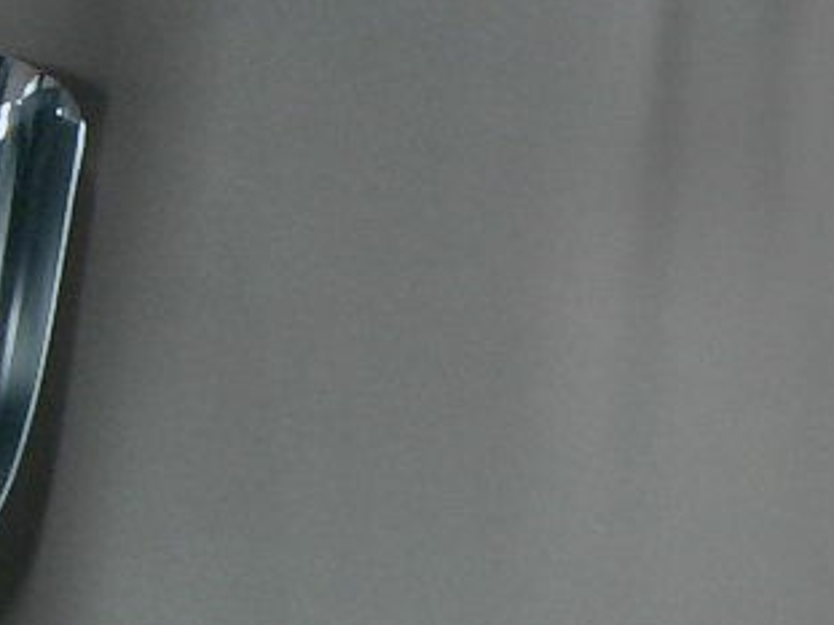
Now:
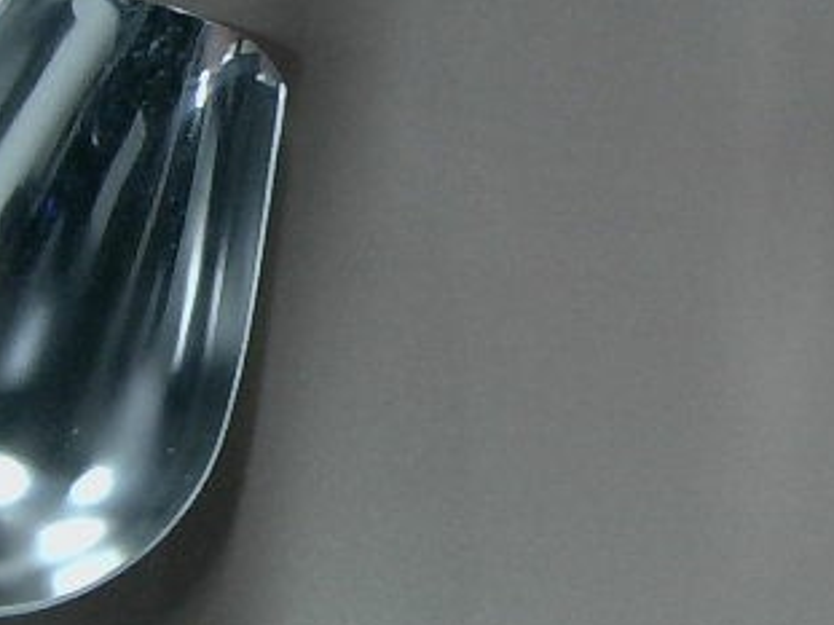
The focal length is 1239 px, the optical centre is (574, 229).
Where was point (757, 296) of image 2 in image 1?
[561, 328]
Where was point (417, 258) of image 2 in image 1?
[224, 294]
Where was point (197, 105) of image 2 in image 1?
out of view
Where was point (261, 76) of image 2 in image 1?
[61, 111]
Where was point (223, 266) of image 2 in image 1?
[19, 303]
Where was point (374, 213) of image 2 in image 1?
[180, 249]
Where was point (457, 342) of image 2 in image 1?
[264, 376]
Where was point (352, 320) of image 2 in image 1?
[157, 356]
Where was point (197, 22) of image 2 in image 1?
out of view
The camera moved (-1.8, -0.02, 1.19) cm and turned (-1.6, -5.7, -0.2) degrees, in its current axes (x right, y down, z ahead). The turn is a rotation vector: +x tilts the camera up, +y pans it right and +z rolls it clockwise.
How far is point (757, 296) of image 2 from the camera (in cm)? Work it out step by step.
Match in image 1: (561, 328)
Lens distortion: small
Without the rotation = (561, 328) rotated by (1.6, 5.7, 0.2) degrees = (684, 294)
Parallax in x = 684 − 757 = -73 px
Pixels from centre = 684 − 574 = 110 px
Depth = (focal length × move right − pixels from centre × move ahead) / parallax = (1239 × (-1.8) − 110 × 1.19) / (-73) = (-2230.2 − 130.9) / (-73) = -2361.1 / (-73) = 32.3 cm
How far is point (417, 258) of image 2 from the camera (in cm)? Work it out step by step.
Match in image 1: (224, 294)
Lens distortion: small
Without the rotation = (224, 294) rotated by (1.6, 5.7, 0.2) degrees = (354, 257)
Parallax in x = 354 − 417 = -63 px
Pixels from centre = 354 − 574 = -220 px
Depth = (focal length × move right − pixels from centre × move ahead) / parallax = (1239 × (-1.8) − (-220) × 1.19) / (-63) = (-2230.2 − (-261.8)) / (-63) = -1968.4 / (-63) = 31.2 cm
